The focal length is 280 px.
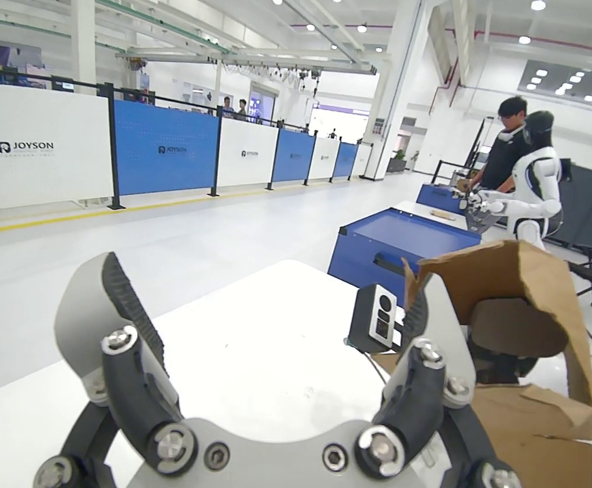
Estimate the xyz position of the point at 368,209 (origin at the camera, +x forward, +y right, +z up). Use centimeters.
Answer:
(491.3, 124.4, 58.5)

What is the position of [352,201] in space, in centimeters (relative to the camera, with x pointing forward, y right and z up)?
(525.1, 103.3, 76.4)

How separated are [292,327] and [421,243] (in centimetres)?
60.8

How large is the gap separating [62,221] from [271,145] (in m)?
3.129

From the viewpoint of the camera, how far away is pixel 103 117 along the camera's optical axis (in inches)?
95.92

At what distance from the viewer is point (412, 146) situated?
7955mm

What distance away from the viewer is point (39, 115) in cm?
202.9

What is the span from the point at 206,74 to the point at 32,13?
125.91 inches

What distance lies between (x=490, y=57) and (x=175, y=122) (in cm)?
781.4

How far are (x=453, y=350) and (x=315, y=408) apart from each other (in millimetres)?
390

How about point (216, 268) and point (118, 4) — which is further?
point (118, 4)

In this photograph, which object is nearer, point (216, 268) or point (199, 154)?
point (216, 268)

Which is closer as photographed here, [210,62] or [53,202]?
[53,202]

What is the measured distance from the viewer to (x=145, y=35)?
5.453 m

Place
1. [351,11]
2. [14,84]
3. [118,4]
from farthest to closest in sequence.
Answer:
[351,11] → [118,4] → [14,84]

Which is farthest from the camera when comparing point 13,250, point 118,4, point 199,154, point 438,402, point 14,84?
point 118,4

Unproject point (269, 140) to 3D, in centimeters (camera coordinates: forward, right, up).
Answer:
(445.8, -41.6, 161.7)

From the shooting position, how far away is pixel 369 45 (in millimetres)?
7104

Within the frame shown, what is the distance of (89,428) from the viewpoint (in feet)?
0.233

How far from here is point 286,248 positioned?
270.0cm

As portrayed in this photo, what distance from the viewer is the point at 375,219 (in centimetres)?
114.7

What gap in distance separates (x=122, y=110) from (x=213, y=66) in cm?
461.7

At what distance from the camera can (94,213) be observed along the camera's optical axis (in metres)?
2.550
